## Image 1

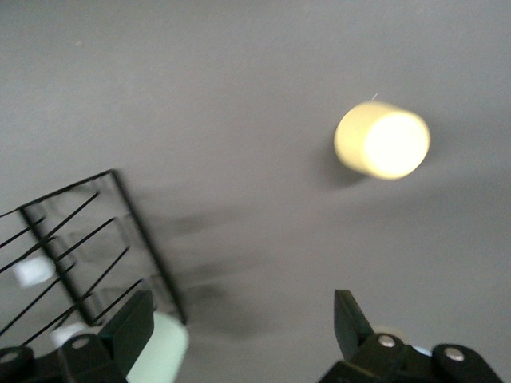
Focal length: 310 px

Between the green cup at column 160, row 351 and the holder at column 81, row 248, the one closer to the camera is the green cup.
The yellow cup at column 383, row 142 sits 26.7 centimetres from the camera.
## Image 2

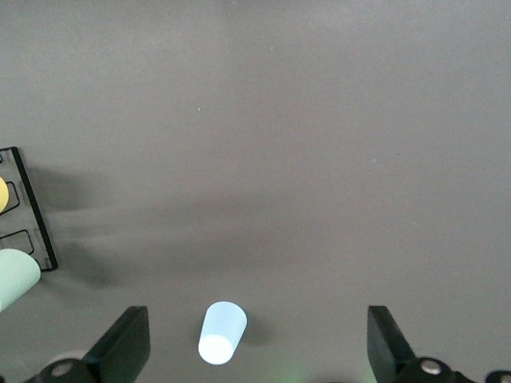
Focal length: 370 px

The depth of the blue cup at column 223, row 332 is 60.8 centimetres.
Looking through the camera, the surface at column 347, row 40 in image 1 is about 32.2 centimetres away.
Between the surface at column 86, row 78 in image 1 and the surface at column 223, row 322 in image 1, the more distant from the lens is the surface at column 223, row 322 in image 1.
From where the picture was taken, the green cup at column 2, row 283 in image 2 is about 55.9 centimetres away.
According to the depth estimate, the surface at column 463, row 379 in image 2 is 10.3 centimetres from the camera.
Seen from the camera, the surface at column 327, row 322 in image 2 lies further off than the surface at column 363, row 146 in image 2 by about 10.1 centimetres.
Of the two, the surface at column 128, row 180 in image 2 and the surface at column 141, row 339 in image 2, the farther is the surface at column 128, row 180 in image 2.
